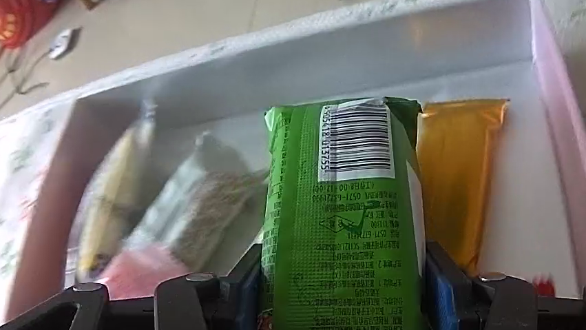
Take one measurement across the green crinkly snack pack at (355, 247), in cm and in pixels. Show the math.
True size ≈ 3.8 cm
Endpoints: (261, 251), (423, 245)
Size in the image = √((423 − 261)² + (251 − 245)²) = 162 px
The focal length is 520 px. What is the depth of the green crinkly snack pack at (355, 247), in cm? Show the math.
Distance from the camera = focal length × true size / size in the image = 520 × 3.8 / 162 = 12.2 cm
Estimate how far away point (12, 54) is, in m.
1.278
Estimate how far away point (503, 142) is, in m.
0.212
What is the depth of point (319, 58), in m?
0.239
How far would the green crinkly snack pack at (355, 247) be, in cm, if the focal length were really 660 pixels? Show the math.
Distance from the camera = focal length × true size / size in the image = 660 × 3.8 / 162 = 15.5 cm
